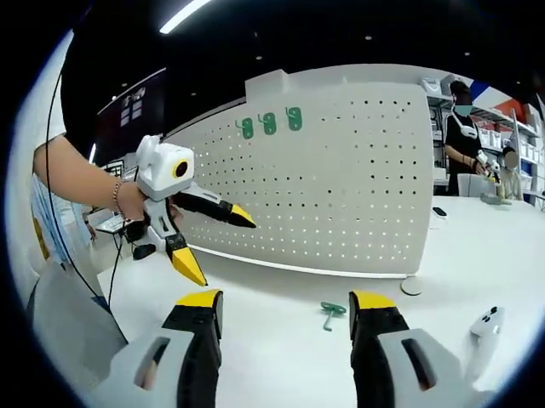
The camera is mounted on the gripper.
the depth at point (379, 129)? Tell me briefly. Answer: 246 millimeters or so.
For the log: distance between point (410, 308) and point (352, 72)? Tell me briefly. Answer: I'd say 3073 millimeters.
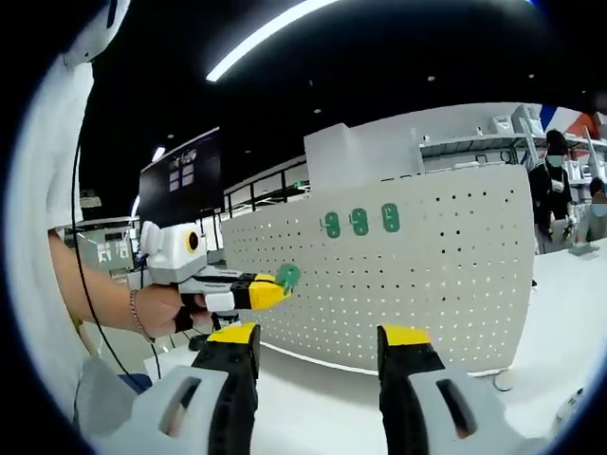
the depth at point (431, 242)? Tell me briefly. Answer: 263 millimeters or so.
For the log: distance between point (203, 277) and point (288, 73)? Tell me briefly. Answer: I'd say 2548 millimeters.
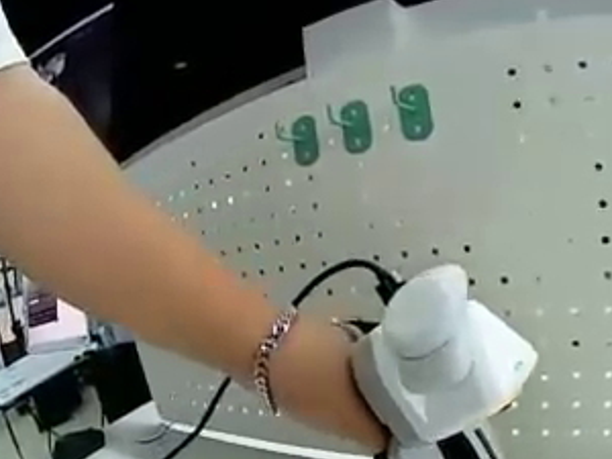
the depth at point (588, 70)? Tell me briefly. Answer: 243 millimeters or so.
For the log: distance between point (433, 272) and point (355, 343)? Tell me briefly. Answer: I'd say 61 millimeters.
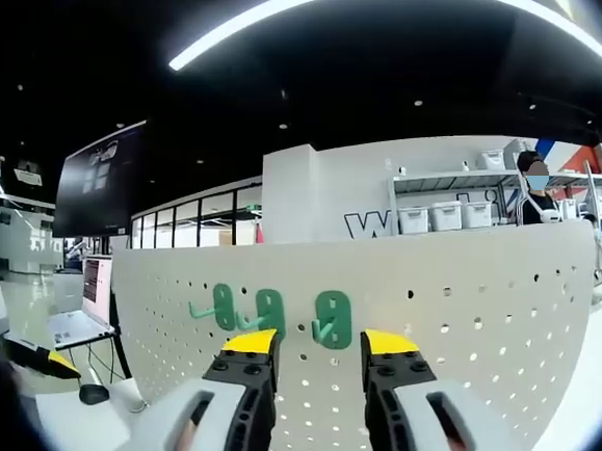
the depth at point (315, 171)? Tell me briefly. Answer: 2856 millimeters or so.
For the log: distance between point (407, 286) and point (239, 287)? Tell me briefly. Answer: I'd say 133 millimeters.
